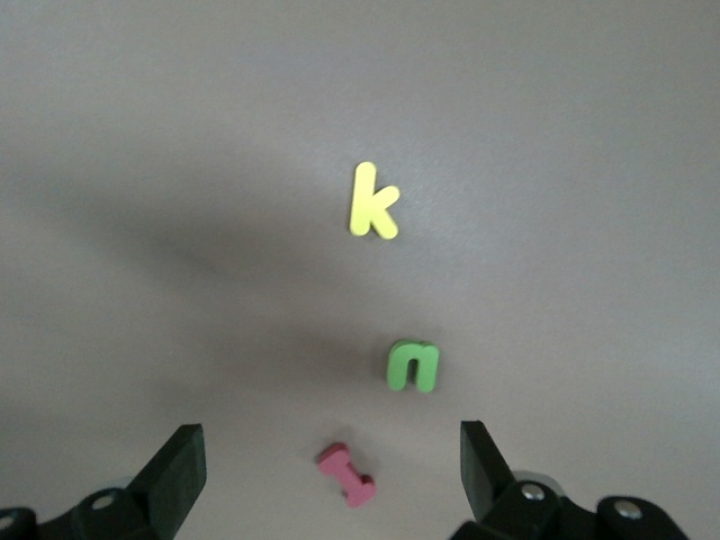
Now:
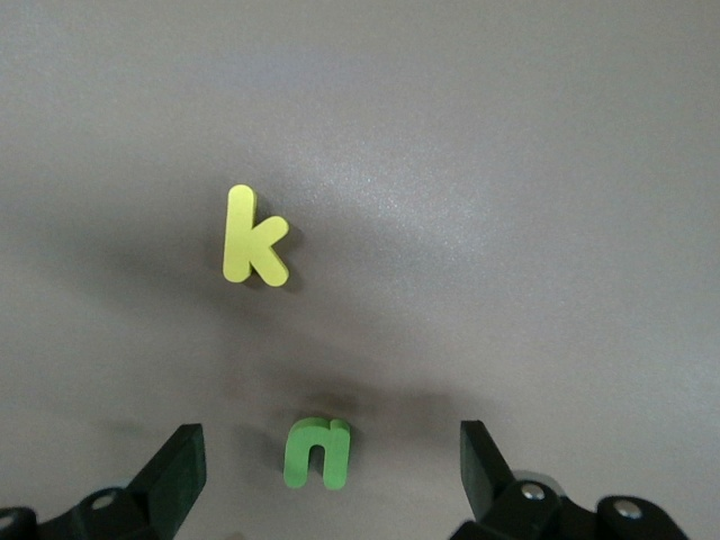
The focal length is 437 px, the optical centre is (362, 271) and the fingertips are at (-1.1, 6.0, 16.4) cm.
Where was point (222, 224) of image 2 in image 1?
[350, 191]
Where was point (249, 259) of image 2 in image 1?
[370, 218]
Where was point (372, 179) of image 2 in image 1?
[459, 160]
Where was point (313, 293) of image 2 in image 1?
[414, 246]
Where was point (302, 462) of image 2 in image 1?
[402, 370]
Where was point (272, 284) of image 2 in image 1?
[386, 237]
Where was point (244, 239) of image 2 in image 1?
[367, 202]
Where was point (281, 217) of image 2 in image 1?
[395, 187]
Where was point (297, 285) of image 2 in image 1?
[403, 239]
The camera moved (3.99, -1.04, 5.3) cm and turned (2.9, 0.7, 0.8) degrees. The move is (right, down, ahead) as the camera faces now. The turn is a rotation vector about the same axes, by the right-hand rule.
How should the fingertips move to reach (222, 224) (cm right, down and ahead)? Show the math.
Same point in image 1: (350, 191)
Lens distortion: small
With the camera's turn undone = (350, 191) rotated by (-2.9, -0.7, -0.8) degrees = (344, 214)
Disparity in x = 344 - 222 = 122 px
Pixels from centre = 344 - 362 = -18 px
Depth = (focal length × move right - pixels from centre × move ahead) / disparity = (437 × 3.99 - (-18) × 5.3) / 122 = (1743.63 - (-95.4)) / 122 = 1839.03 / 122 = 15.1 cm
Right of the camera = (x - centre x) × depth / focal length = (222 - 362) × 15.1 / 437 = -4.8 cm
Down from the camera = (y - centre y) × depth / focal length = (224 - 271) × 15.1 / 437 = -1.6 cm
Offset = (right, down, depth) - fingertips = (-4.8, -1.6, 15.1) - (-1.1, 6.0, 16.4) = (-3.7, -7.6, -1.3) cm
Between the fingers? no
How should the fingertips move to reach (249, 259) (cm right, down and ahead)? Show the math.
Same point in image 1: (370, 218)
Lens distortion: small
With the camera's turn undone = (370, 218) rotated by (-2.9, -0.7, -0.8) degrees = (364, 240)
Disparity in x = 364 - 249 = 115 px
Pixels from centre = 364 - 362 = 2 px
Depth = (focal length × move right - pixels from centre × move ahead) / disparity = (437 × 3.99 - 2 × 5.3) / 115 = (1743.63 - 10.6) / 115 = 1733.03 / 115 = 15.1 cm
Right of the camera = (x - centre x) × depth / focal length = (249 - 362) × 15.1 / 437 = -3.9 cm
Down from the camera = (y - centre y) × depth / focal length = (259 - 271) × 15.1 / 437 = -0.4 cm
Offset = (right, down, depth) - fingertips = (-3.9, -0.4, 15.1) - (-1.1, 6.0, 16.4) = (-2.8, -6.4, -1.3) cm
Between the fingers? no
